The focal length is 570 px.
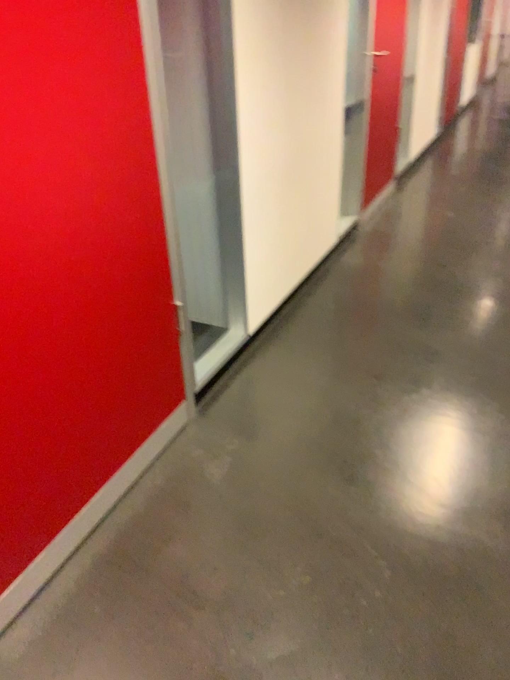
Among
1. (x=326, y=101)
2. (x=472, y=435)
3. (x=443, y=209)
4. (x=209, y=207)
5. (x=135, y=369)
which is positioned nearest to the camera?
(x=135, y=369)

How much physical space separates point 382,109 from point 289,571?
3415 mm

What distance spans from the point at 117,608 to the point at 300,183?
1981 mm

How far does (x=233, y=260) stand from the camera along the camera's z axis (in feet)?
7.81

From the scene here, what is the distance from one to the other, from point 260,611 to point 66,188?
114 cm

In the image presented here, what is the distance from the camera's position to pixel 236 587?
1.50m

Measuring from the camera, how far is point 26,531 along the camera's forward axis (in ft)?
4.69

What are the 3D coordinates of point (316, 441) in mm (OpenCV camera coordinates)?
(220, 383, 2004)

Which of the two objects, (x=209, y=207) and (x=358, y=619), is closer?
(x=358, y=619)

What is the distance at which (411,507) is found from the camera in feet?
5.64

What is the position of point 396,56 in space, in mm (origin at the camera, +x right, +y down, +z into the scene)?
(965, -1883, 3855)

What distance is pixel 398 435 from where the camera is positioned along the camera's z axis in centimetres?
200

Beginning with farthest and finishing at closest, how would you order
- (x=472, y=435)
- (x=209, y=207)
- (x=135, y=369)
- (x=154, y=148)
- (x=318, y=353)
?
(x=318, y=353) → (x=209, y=207) → (x=472, y=435) → (x=135, y=369) → (x=154, y=148)

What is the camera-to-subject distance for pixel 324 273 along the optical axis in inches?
129

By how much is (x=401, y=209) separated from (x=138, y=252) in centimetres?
314

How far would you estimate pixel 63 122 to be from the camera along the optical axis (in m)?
1.29

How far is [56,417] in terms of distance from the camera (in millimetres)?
1444

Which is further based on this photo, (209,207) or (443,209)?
(443,209)

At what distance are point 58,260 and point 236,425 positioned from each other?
39.0 inches

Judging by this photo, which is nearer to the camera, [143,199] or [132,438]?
[143,199]

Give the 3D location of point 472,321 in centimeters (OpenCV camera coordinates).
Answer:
(105, -5, 271)

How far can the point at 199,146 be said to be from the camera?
2242mm

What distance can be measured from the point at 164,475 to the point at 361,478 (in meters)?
0.64
